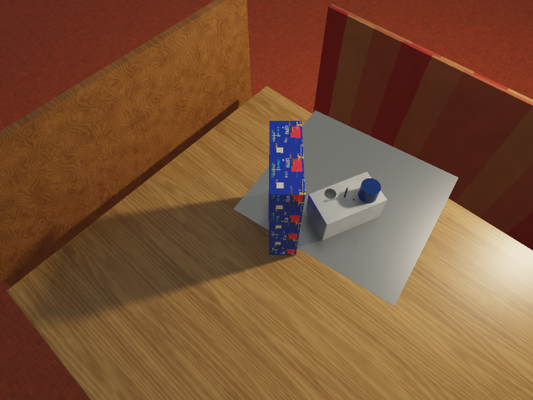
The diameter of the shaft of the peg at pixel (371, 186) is 4.3 cm.
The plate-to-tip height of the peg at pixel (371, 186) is 3.6 cm.
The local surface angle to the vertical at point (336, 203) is 90°.
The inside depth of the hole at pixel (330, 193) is 1.6 cm.
